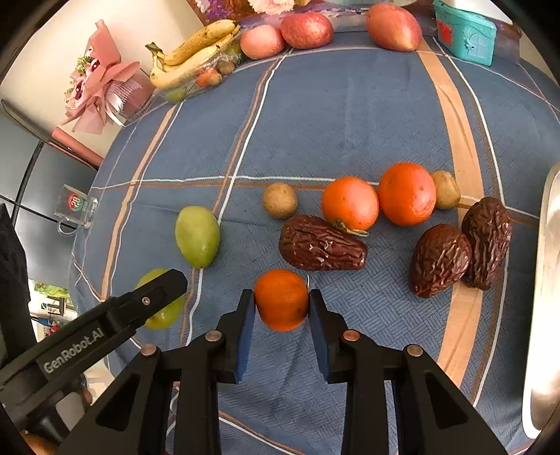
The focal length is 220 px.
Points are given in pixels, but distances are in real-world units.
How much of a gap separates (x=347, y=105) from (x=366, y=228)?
12.4 centimetres

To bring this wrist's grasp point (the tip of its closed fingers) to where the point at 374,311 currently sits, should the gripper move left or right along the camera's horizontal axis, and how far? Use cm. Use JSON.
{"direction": "right", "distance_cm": 5.9}

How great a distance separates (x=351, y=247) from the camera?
0.120 m

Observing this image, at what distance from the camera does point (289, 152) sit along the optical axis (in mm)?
177

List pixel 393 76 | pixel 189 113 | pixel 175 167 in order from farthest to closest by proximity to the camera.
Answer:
pixel 189 113 → pixel 175 167 → pixel 393 76

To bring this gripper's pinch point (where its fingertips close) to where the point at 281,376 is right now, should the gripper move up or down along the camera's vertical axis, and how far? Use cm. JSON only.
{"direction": "down", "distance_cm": 6.1}

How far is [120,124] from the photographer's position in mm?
398

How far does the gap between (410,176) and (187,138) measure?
10.97 inches

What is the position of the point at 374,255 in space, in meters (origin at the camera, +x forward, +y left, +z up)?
(0.130, -0.062, -0.010)

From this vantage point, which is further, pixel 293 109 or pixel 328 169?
pixel 293 109

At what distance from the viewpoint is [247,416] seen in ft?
0.422

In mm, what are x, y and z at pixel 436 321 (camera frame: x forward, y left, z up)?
(102, -99, -51)

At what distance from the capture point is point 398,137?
138 mm

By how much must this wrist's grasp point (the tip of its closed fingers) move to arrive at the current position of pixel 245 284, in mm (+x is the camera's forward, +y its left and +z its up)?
(33, 27, 2)

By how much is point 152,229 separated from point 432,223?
0.936 feet

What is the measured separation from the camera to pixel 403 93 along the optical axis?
0.140 metres

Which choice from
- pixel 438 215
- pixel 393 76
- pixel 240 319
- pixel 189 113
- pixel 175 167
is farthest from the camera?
pixel 189 113

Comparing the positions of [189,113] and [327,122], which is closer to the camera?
[327,122]

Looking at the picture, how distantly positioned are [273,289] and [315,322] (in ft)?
0.091

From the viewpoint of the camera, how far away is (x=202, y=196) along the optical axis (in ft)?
0.684

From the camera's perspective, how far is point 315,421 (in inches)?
4.33

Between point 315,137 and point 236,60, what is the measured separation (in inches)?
9.77

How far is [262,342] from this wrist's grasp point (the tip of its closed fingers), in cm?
4.3

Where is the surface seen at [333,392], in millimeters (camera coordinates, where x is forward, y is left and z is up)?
(115, -36, -101)

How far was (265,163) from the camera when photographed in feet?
0.609

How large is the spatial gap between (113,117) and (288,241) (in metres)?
0.598
